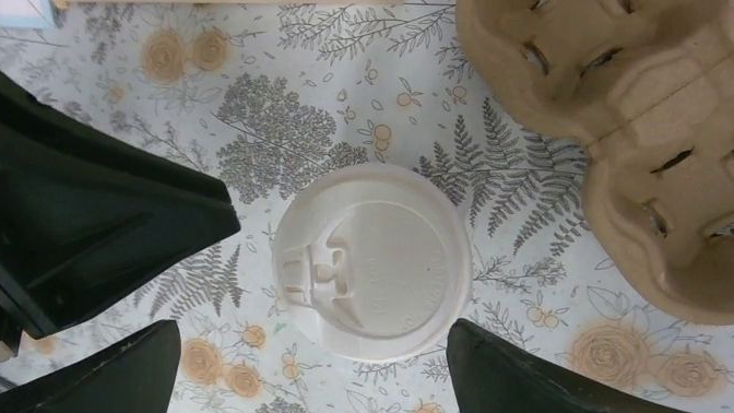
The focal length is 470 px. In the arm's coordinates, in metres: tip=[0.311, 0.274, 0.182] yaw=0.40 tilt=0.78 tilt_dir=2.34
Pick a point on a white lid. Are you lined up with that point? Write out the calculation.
White lid: at (371, 246)
Spot straight below the gripper: (359, 289)
Offset right in the image ≈ 0.006 m
Offset up in the image ≈ 0.018 m
Image right, in the arm's axes = (cos(yaw), sin(yaw)) = (cos(0.40), sin(0.40)) = (0.921, 0.389)
Image up, in the arm's axes = (-sin(yaw), cos(yaw)) = (-0.389, 0.921)
Move = offset right × image right + offset up × image up = 0.006 × (0.921, 0.389) + 0.018 × (-0.389, 0.921) = (-0.001, 0.019) m
Goal = tip + move = (0.311, 0.274) + (-0.001, 0.019) = (0.310, 0.293) m
Length of the move = √((-0.001)² + 0.019²) = 0.019 m
Lined up (within 0.02 m)? 0.019 < 0.02, so yes
